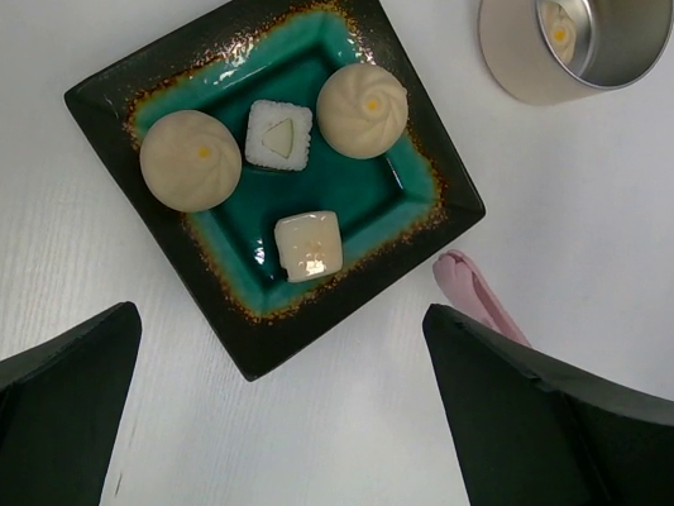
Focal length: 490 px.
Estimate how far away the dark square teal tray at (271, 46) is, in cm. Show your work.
Real size ≈ 20.5 cm
Edge pixels: (202, 16), (376, 292)
Size in pixels = sqrt((376 - 202)^2 + (292 - 16)^2) = 326 px
Distance = focal length * real size / size in pixels = 490 * 20.5 / 326 = 30.8 cm
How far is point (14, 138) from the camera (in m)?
0.288
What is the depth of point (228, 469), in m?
0.340
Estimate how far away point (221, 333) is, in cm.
30.7
